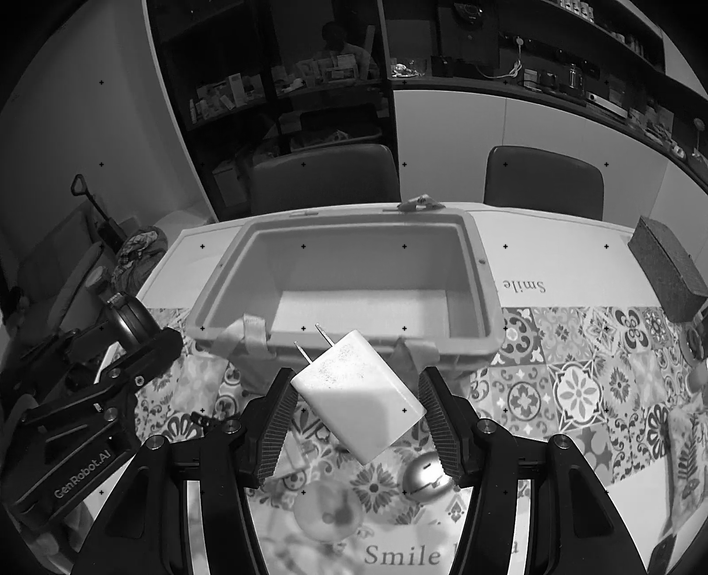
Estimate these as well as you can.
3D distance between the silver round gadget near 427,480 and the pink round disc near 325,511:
4.1 inches.
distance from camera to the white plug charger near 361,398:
3.8 inches.
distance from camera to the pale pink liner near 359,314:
15.2 inches.
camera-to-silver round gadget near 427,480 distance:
8.8 inches.
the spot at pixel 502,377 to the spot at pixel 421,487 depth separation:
3.5 inches.
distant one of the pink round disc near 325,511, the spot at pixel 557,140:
The spot at pixel 557,140.
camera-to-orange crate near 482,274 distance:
9.0 inches.
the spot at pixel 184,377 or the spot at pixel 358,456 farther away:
The spot at pixel 184,377.
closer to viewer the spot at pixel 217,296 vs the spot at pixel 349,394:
The spot at pixel 349,394.
